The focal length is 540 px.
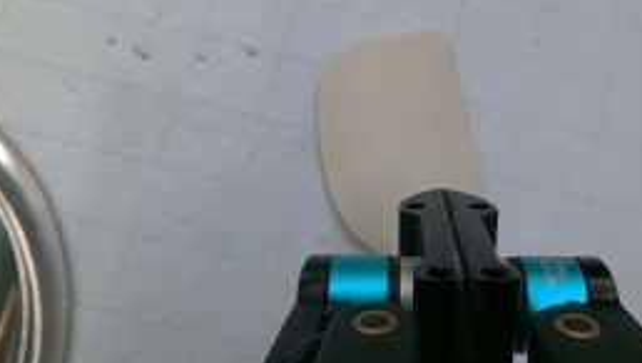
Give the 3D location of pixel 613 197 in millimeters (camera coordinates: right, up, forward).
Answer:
(83, -4, 144)

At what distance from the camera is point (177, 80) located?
0.158 metres

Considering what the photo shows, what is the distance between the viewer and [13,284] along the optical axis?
0.140m

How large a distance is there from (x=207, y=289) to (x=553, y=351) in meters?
0.099

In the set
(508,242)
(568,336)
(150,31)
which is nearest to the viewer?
(568,336)

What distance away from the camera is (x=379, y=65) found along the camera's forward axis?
15.8cm

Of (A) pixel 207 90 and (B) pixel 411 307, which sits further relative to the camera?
(A) pixel 207 90

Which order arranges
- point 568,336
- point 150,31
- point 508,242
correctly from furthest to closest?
point 150,31 > point 508,242 > point 568,336

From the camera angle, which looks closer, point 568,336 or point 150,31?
point 568,336

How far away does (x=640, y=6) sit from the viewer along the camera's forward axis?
0.528 feet

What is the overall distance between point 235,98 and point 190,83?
0.043ft

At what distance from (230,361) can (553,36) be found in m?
0.131

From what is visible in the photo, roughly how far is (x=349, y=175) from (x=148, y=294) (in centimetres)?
6.0

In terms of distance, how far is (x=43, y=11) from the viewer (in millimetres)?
165

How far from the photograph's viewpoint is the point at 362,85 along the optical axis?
0.511 ft

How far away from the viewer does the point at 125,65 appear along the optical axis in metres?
0.160

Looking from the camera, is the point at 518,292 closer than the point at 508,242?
Yes

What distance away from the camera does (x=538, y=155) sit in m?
0.148

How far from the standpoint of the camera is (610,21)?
0.524 feet

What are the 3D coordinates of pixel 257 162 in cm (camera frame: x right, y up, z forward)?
(-1.7, 0.5, 15.1)

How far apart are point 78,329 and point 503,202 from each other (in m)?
0.114

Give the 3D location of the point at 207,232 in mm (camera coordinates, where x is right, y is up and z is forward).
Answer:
(-29, -13, 146)

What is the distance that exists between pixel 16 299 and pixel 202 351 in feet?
0.150
